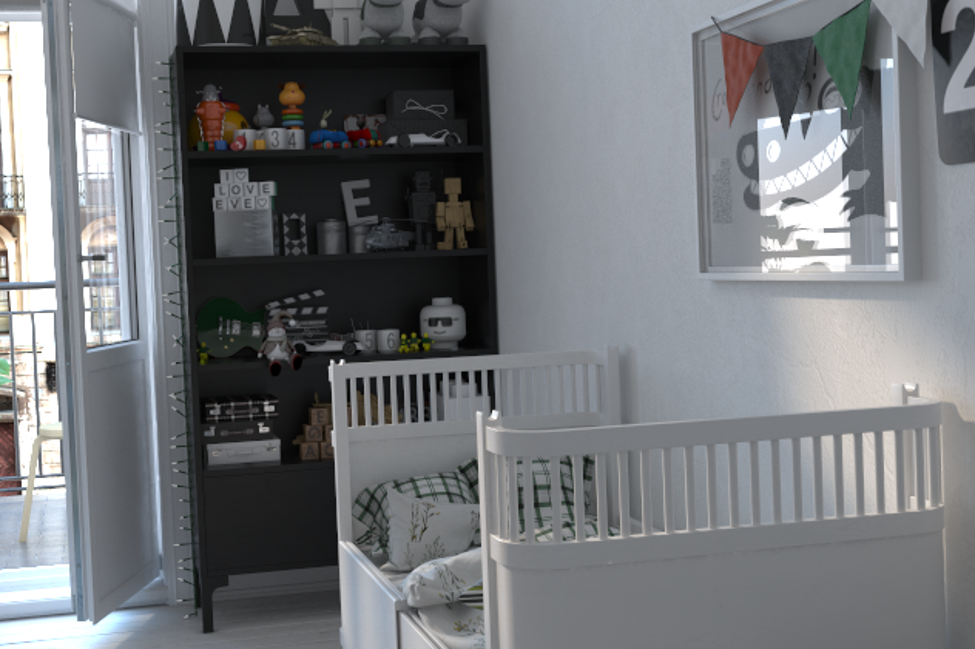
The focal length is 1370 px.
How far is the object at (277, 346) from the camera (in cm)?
394.6
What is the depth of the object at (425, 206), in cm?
424.3
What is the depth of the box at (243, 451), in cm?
411.6
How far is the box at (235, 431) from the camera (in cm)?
410.9
